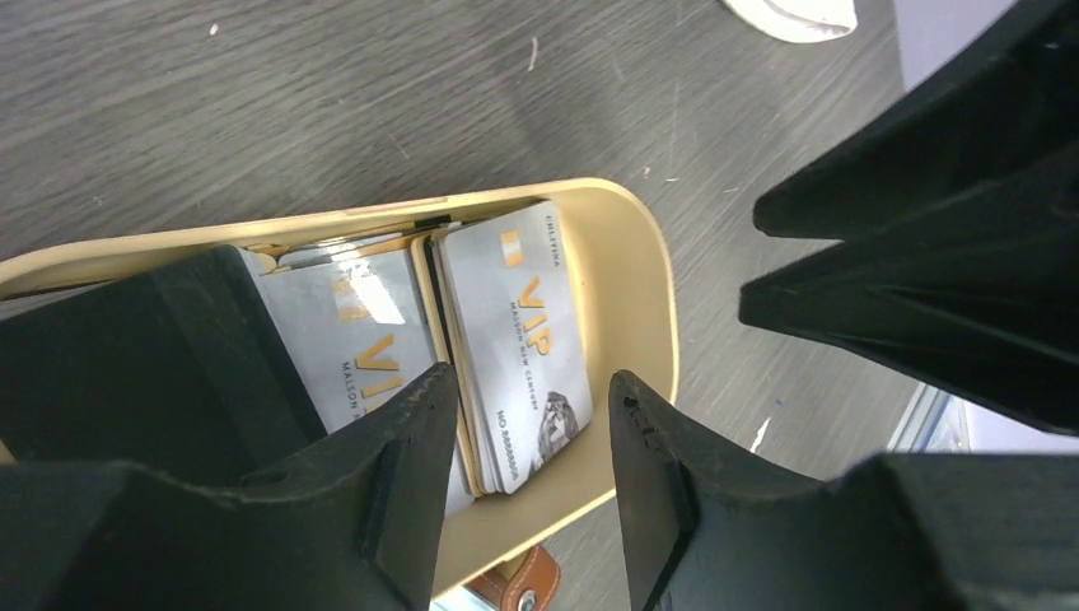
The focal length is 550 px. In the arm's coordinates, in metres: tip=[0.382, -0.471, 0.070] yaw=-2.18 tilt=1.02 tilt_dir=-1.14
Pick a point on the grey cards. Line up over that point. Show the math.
Grey cards: pixel (521, 341)
Where the gripper would land: (479, 364)
Offset right in the image ≈ 0.017 m
Offset up in the image ≈ 0.006 m
Image right, in the arm's axes = (cos(yaw), sin(yaw)) = (cos(-2.18), sin(-2.18)) = (-0.572, -0.820)
Image up, in the arm's axes = (-sin(yaw), cos(yaw)) = (0.820, -0.572)
Move = offset right · image right + offset up · image up = 0.017 · (-0.572, -0.820) + 0.006 · (0.820, -0.572) = (-0.005, -0.017) m
New position = tip + move = (0.382, -0.471) + (-0.005, -0.017) = (0.377, -0.488) m
Distance to move = √((-0.005)² + (-0.017)²) = 0.018 m
Already lined up (within 0.02 m)? 0.018 < 0.02, so yes
